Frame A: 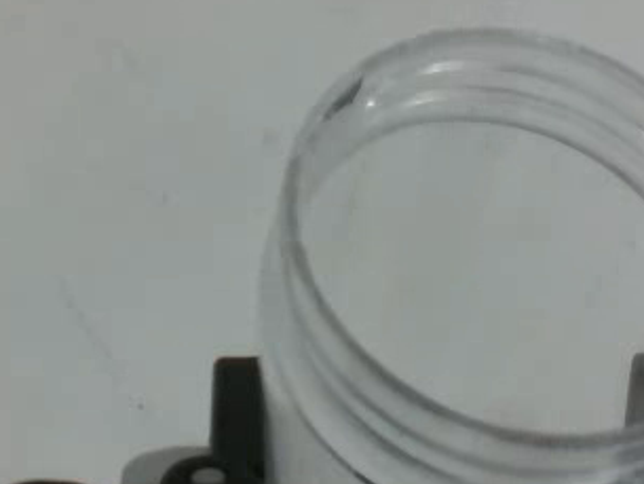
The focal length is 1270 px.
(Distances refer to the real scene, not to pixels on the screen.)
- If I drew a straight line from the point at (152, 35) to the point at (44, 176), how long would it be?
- about 8.6cm
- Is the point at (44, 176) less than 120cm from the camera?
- yes
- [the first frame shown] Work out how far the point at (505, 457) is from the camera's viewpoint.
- about 15.3cm
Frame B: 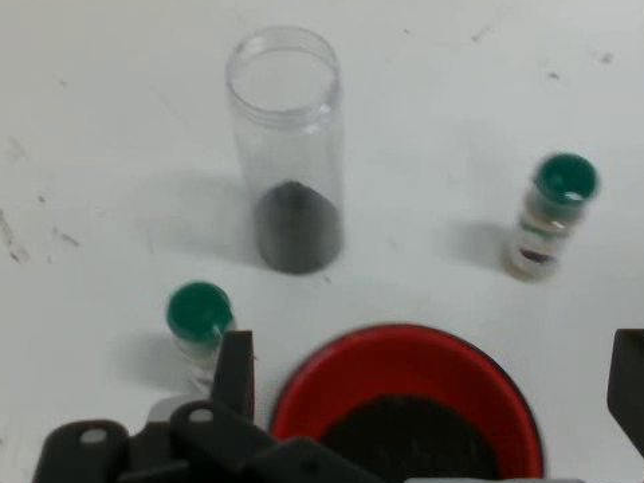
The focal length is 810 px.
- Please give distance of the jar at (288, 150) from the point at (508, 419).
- about 20.0cm
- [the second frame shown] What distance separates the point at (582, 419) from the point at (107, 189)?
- about 37.6cm
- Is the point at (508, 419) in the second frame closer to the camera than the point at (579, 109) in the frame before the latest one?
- no
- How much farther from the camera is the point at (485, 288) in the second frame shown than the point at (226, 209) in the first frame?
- 10.0cm
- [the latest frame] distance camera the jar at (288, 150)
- about 44.4cm
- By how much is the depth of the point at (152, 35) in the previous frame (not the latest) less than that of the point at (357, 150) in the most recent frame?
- 10.9cm
